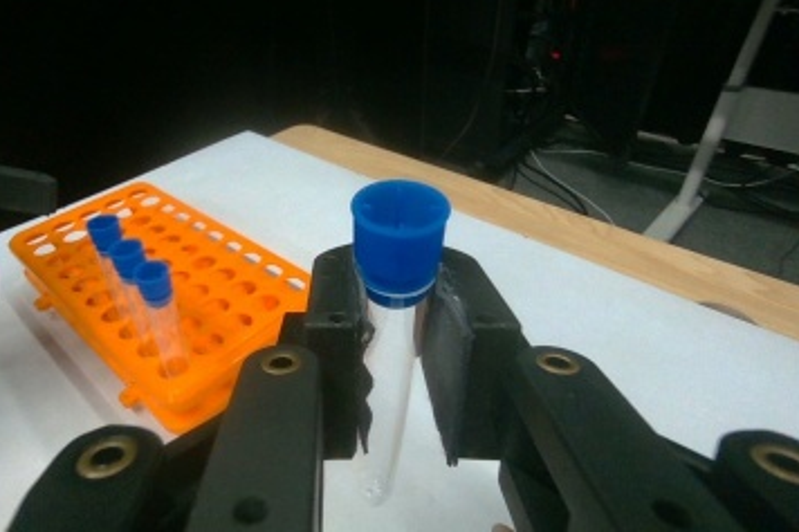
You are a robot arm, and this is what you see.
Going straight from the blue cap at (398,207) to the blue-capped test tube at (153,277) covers 17.8 centimetres.
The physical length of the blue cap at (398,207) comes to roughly 2.0 centimetres.
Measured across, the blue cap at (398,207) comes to 1.3 centimetres.
